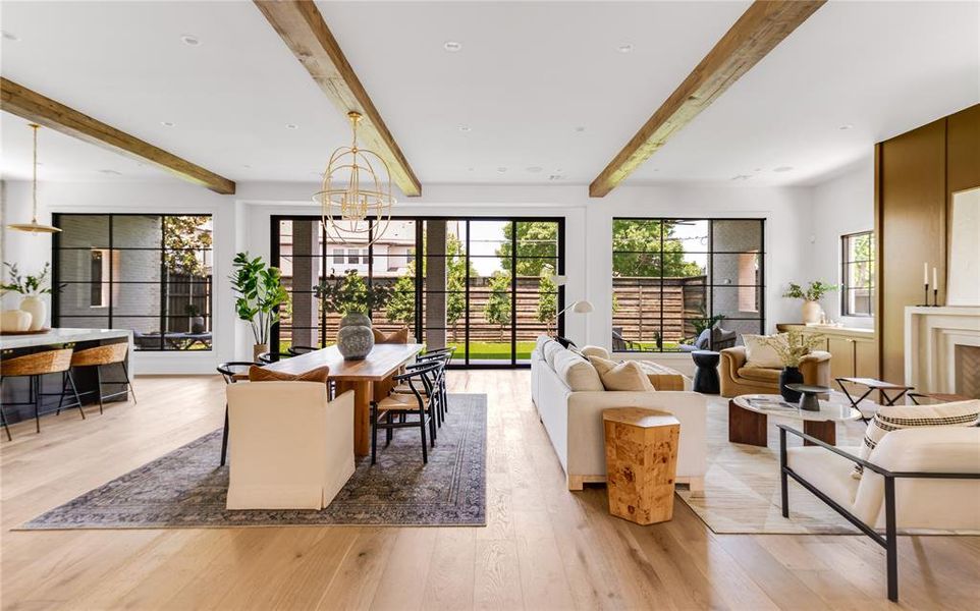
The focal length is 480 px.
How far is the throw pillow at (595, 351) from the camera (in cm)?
439.3
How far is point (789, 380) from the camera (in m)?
3.60
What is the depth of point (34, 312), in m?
5.05
